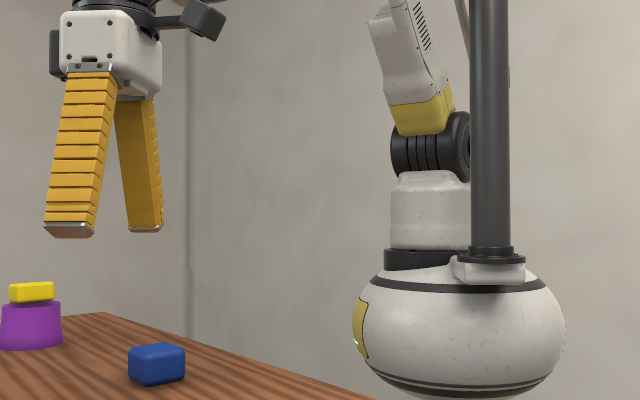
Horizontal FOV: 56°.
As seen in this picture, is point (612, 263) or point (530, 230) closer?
point (612, 263)

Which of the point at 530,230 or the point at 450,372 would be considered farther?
the point at 530,230

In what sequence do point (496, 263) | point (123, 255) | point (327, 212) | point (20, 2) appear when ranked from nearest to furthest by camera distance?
point (496, 263) → point (327, 212) → point (20, 2) → point (123, 255)

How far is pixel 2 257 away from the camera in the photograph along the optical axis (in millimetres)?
2874

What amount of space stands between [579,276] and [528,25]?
79.4cm

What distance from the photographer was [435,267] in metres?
0.91

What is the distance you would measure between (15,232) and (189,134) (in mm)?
1097

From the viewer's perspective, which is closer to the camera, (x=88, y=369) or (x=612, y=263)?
(x=88, y=369)

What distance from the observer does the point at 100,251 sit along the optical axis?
10.444 feet

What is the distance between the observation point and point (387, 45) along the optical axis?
884 millimetres

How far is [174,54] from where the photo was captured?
3.49 meters

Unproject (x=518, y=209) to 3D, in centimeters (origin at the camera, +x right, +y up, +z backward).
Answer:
(63.3, -3.0, -190.4)

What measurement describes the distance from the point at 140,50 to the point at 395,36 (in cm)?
49.1

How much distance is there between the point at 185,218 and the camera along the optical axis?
138.37 inches

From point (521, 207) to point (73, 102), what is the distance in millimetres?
1685

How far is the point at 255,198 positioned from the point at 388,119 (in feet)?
3.14

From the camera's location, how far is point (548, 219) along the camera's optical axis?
182.7 centimetres

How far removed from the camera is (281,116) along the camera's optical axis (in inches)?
112.69

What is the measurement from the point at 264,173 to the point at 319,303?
72.7 centimetres

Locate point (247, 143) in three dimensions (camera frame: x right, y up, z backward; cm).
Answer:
(-37.4, 29.2, -308.0)

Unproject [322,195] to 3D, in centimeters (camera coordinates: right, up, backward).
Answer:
(1.1, 2.0, -262.7)

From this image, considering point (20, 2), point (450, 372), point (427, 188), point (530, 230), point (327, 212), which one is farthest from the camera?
point (20, 2)

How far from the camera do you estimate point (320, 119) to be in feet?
8.68
